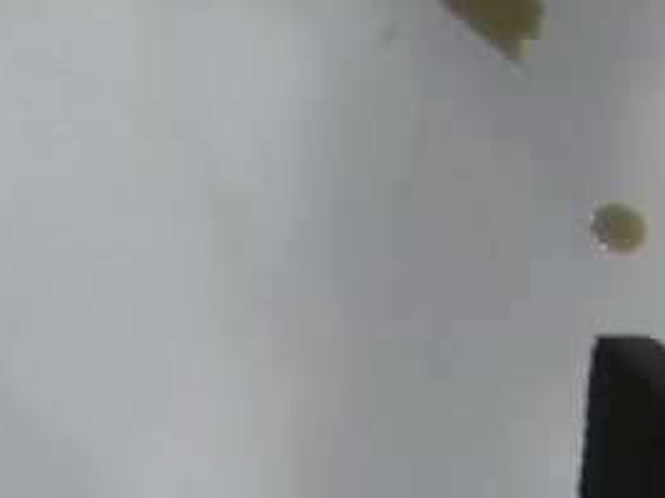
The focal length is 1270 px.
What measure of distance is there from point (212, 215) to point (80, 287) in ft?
0.189

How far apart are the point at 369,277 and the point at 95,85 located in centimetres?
10.2

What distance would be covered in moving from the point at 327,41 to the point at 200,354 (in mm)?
101

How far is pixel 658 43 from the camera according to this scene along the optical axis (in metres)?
0.276

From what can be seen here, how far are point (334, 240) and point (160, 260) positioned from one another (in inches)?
2.36

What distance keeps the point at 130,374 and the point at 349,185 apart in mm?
100

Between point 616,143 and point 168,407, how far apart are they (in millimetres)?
158

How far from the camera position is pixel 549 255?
0.304 m

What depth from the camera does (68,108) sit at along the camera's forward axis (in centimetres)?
37.4

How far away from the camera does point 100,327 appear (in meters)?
0.385

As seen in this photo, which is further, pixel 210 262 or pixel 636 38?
pixel 210 262

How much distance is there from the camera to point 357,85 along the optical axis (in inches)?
12.62

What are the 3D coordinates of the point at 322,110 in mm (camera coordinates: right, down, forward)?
(-2, -36, 328)

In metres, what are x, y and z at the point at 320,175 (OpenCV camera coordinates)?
(-0.003, -0.019, 0.333)

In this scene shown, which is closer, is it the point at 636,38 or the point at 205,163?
the point at 636,38

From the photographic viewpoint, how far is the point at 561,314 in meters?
0.306

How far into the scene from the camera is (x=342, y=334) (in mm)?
340

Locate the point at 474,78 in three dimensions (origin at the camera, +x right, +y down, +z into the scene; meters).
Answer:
(0.033, -0.040, 0.302)

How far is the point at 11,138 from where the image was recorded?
1.277 feet

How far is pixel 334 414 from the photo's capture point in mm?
347
